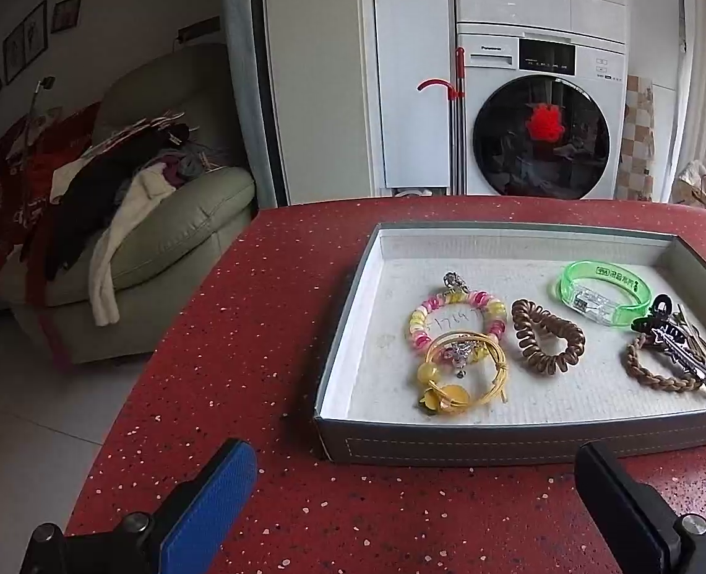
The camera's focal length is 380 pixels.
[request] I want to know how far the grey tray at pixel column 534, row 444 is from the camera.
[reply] approx. 14.0 centimetres
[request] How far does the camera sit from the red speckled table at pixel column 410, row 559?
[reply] approx. 12.7 centimetres
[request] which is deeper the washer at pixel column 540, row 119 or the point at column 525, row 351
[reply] the washer at pixel column 540, row 119
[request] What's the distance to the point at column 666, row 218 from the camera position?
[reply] approx. 38.5 centimetres
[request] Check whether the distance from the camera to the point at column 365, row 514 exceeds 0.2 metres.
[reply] no
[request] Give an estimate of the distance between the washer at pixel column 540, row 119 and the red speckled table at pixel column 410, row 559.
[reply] approx. 131.4 centimetres
